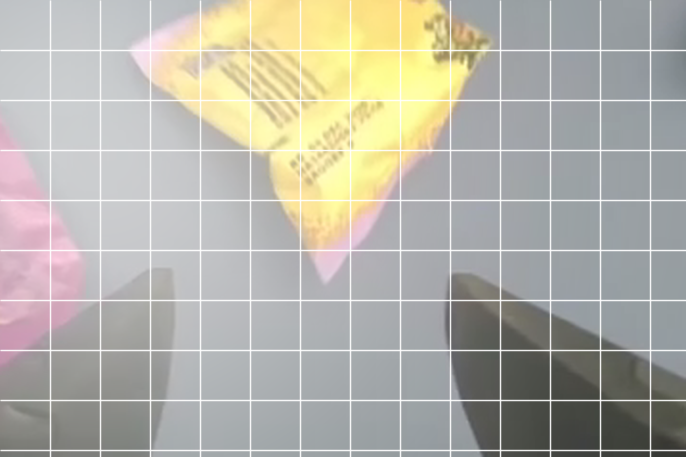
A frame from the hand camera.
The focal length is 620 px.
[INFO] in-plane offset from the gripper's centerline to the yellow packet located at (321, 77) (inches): 0 right, 1 up
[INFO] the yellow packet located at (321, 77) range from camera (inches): 6
